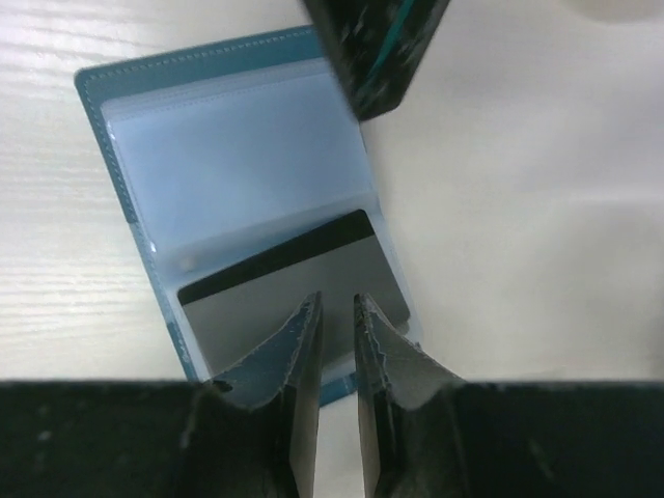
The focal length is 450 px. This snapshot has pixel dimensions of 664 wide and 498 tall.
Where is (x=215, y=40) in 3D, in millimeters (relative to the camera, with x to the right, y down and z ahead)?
(-47, -84, 182)

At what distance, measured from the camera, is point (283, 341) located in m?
0.100

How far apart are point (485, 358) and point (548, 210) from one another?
0.284ft

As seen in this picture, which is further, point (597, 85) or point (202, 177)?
point (597, 85)

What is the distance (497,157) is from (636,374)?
0.165m

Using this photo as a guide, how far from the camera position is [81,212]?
17.4 centimetres

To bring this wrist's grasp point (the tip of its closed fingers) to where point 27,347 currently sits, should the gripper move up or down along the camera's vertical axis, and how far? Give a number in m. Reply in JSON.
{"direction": "down", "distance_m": 0.020}

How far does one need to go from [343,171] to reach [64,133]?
10.8 cm

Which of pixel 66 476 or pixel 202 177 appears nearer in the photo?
pixel 66 476

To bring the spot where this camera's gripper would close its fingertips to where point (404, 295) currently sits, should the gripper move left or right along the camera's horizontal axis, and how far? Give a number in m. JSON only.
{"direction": "right", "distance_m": 0.031}

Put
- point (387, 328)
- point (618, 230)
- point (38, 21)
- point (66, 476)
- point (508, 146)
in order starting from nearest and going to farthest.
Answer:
1. point (66, 476)
2. point (387, 328)
3. point (38, 21)
4. point (508, 146)
5. point (618, 230)

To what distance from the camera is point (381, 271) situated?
0.196m

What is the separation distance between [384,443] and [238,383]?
2.6 centimetres

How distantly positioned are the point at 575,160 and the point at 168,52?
0.684ft

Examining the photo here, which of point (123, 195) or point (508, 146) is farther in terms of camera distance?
point (508, 146)

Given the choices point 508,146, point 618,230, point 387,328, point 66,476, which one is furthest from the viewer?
point 618,230

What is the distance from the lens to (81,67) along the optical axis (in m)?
0.170

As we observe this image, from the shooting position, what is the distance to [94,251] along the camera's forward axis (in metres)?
0.176

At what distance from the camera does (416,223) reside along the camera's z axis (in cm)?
21.5

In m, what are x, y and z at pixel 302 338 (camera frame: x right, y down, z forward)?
(-0.007, 0.020, 0.101)

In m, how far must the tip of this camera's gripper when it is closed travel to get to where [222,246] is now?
0.056

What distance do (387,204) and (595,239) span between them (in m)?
0.130

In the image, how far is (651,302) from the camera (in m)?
0.266

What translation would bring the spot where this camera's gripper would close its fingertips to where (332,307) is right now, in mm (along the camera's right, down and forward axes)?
(-2, 7, 40)

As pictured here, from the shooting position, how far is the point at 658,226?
0.863ft

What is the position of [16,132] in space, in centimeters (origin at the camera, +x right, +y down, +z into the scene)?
(-11.5, -4.3, 16.5)

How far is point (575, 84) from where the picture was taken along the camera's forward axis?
23.6 cm
